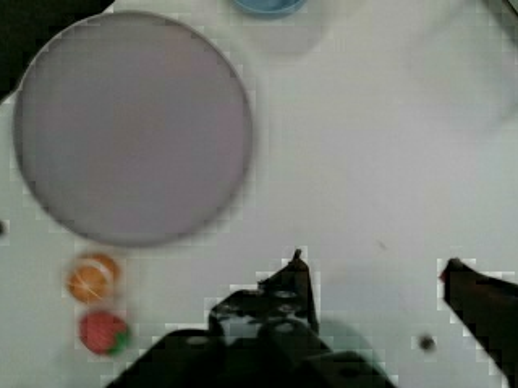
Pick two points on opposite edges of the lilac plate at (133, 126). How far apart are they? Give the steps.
True span ≈ 25.4 cm
Edge pixels: (13, 129), (251, 129)
Apparent span = 251 − 13 = 238 px
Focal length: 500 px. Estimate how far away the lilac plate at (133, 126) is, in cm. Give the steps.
Distance from the camera = focal length × true span / apparent span = 500 × 25.4 / 238 = 53.4 cm
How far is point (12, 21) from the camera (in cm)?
101.2
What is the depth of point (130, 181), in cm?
53.8
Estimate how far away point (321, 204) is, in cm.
54.9
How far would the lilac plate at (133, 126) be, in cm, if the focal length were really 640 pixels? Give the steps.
Distance from the camera = focal length × true span / apparent span = 640 × 25.4 / 238 = 68.3 cm
